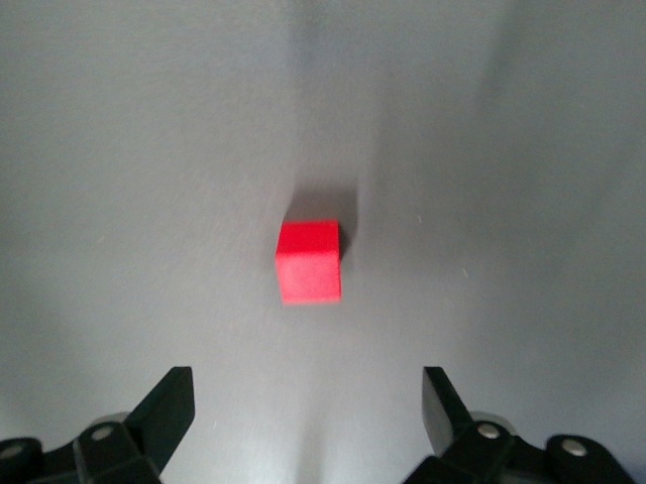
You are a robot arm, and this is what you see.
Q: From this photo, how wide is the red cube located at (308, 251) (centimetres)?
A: It's about 3.4 cm across.
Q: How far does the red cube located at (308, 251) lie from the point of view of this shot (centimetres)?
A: Roughly 21.1 cm from the viewpoint.
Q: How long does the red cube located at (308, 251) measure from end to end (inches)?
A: About 1.9 in.
